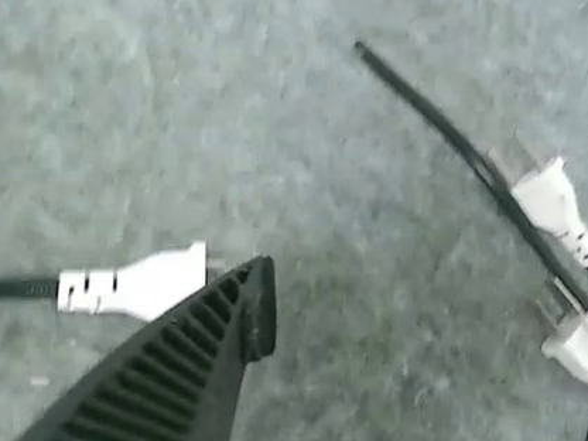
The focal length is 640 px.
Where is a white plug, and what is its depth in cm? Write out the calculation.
Position in the image: (147, 289)
Edges: (129, 265), (140, 318)
Span in the image = √((140 − 129)² + (318 − 265)²) = 54 px
Physical span ≈ 1.5 cm
Distance = focal length × physical span ÷ span in the image = 640 × 1.5 ÷ 54 = 17.8 cm
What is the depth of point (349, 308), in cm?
19.8
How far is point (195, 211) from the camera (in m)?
0.191
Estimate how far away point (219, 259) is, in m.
0.189
